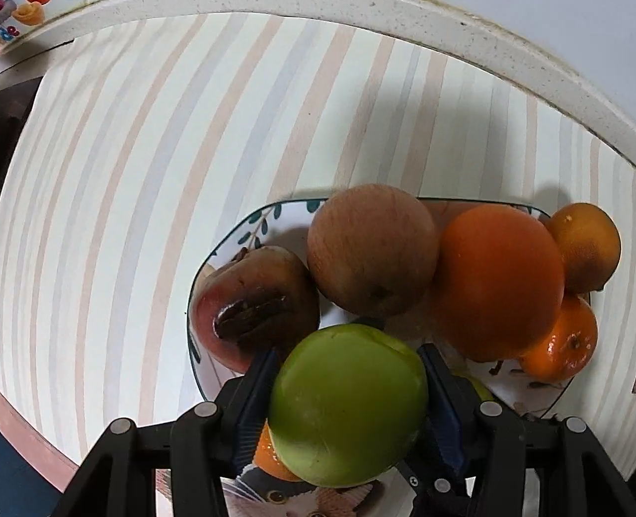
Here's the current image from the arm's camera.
Depth to the surface at (601, 311), please.

Around 18.2 cm.

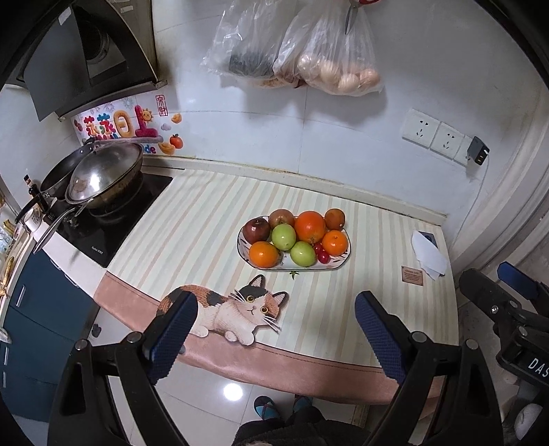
Depth to the surface at (282, 188), please.

Around 66.5 cm.

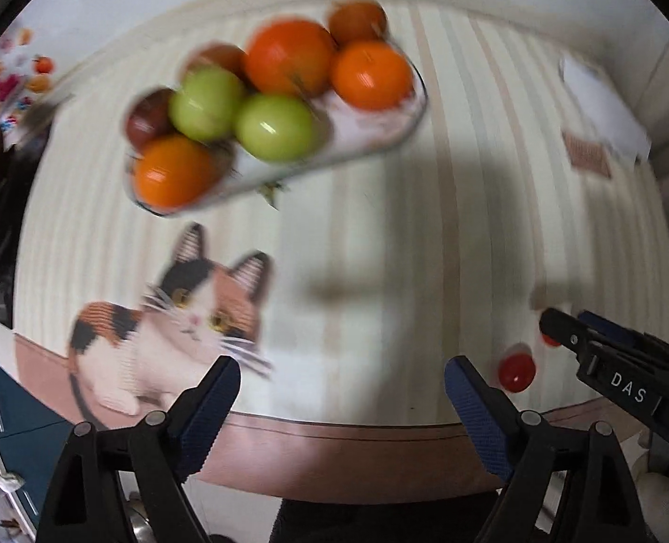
Depth to the surface at (353, 422), please.

Around 18.8 cm.

